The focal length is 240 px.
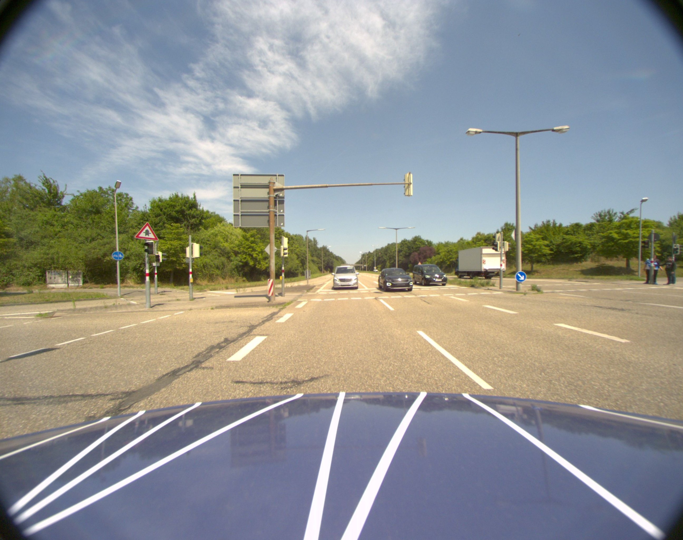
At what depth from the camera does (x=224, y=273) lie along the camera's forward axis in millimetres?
30470

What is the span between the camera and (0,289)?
60.2 feet

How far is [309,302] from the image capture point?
12.2m

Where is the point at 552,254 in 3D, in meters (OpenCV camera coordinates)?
(33.00, -2.94, 37.71)

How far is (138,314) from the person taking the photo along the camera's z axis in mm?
9769

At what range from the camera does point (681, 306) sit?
8566mm

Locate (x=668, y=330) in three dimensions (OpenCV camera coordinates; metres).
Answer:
(7.72, 1.36, 5.68)

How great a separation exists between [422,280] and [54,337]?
19.7m

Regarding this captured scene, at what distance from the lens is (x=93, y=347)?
5597 millimetres

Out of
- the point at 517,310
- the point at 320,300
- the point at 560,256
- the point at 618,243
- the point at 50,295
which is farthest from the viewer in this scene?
the point at 560,256

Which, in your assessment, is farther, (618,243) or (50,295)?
(618,243)

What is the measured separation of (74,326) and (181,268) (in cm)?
1779

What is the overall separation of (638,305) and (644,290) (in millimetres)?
7432

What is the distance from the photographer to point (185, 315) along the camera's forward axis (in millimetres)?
9398

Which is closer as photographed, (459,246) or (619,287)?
(619,287)

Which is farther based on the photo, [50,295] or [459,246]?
[459,246]

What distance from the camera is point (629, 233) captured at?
27408 millimetres

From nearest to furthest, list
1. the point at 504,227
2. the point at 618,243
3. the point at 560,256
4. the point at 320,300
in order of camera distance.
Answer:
1. the point at 320,300
2. the point at 618,243
3. the point at 560,256
4. the point at 504,227

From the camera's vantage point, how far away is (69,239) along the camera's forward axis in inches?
919

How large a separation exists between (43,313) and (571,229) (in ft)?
188

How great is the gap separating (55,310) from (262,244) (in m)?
23.8

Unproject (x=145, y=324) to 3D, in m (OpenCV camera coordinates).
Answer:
(-6.59, 1.72, 7.99)

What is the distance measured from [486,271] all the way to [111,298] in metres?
33.0
